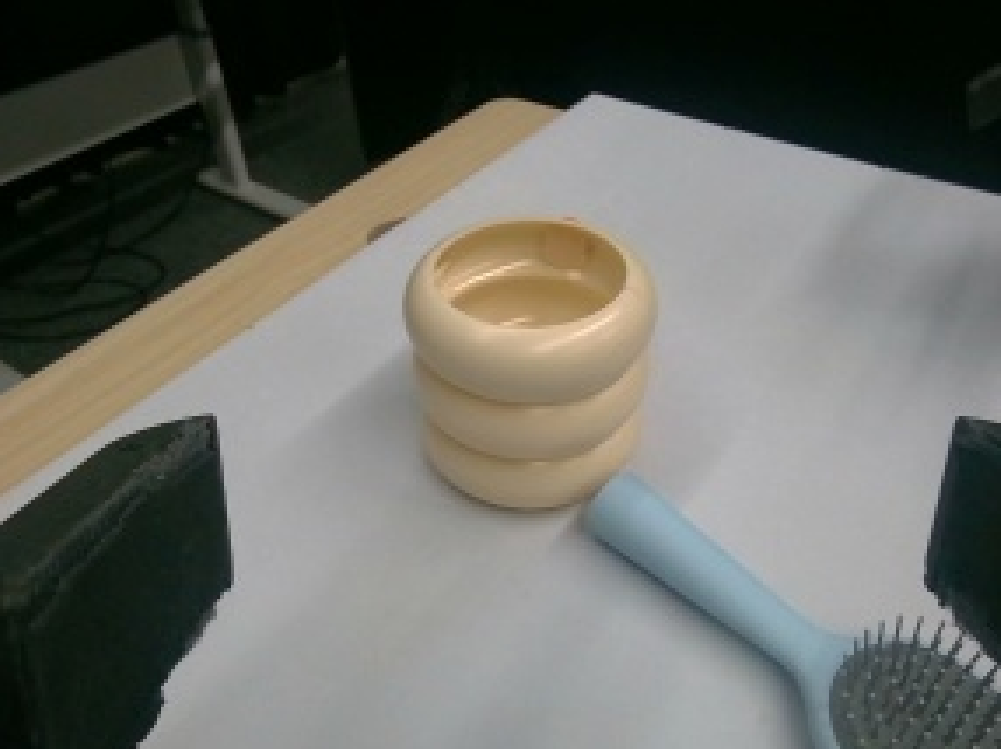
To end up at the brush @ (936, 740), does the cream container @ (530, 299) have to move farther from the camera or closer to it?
closer
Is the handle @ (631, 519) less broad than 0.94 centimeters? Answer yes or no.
No
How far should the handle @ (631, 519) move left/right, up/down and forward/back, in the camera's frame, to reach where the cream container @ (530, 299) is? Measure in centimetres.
left by 4.0, up by 9.6, forward by 5.3
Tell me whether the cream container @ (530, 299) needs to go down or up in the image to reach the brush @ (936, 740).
down
